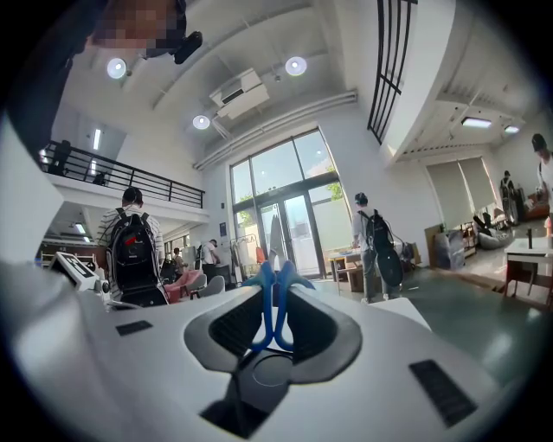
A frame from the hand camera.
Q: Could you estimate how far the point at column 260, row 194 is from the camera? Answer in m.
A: Approx. 4.2 m
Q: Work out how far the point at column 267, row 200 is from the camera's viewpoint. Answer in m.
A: Approx. 4.1 m
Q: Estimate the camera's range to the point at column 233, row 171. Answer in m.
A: Approx. 4.9 m
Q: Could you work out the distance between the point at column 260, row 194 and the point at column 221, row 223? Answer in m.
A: Approx. 1.7 m
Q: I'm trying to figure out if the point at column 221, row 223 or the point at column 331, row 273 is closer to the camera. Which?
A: The point at column 331, row 273
